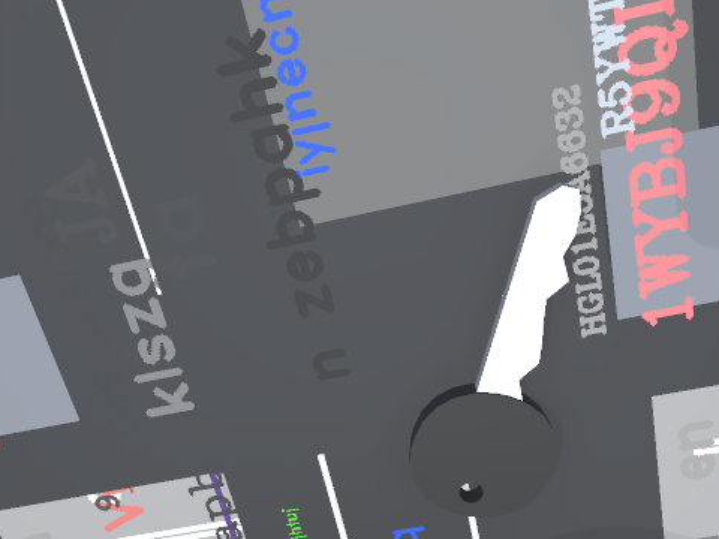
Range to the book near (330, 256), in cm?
About 10.7 cm.
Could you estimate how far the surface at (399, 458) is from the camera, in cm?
About 11.8 cm.
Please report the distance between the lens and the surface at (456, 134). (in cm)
About 10.1 cm.
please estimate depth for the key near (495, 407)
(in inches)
About 4.4 in.
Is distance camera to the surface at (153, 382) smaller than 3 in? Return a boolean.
False
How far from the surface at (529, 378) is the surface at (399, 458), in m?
About 0.026 m.
